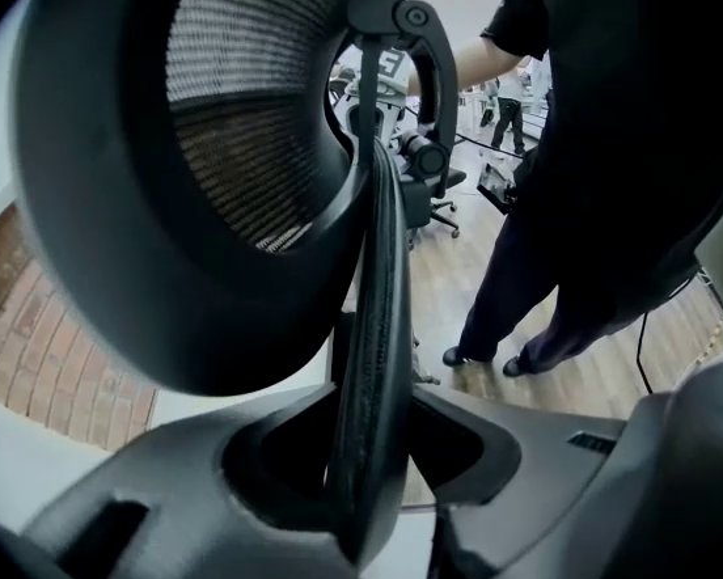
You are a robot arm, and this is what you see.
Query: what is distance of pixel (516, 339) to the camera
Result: Approximately 89 centimetres
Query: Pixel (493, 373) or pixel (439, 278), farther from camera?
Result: Pixel (439, 278)
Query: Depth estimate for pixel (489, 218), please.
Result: Approximately 149 centimetres
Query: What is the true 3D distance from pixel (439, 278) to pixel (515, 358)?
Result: Approximately 68 centimetres
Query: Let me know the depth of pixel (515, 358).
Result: Approximately 79 centimetres
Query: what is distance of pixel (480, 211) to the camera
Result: Approximately 157 centimetres
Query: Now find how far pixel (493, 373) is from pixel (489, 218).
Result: Approximately 133 centimetres
